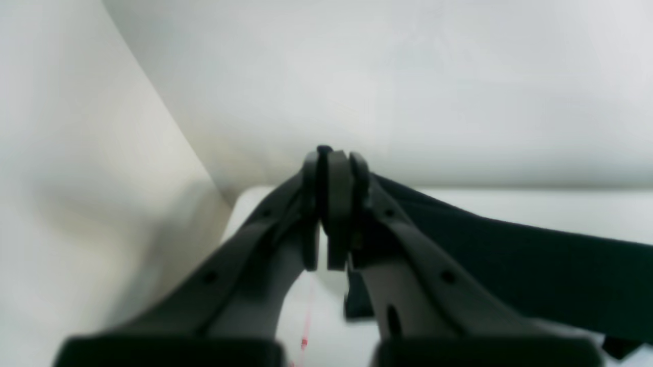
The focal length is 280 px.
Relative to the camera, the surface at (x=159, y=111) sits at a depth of 23.8 inches.
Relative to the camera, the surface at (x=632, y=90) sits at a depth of 18.5 inches.
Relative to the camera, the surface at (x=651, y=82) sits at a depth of 18.1 inches.
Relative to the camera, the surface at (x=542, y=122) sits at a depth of 20.7 inches.
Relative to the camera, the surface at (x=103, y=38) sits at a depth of 18.9 inches.
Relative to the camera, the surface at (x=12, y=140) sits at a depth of 14.9 inches.
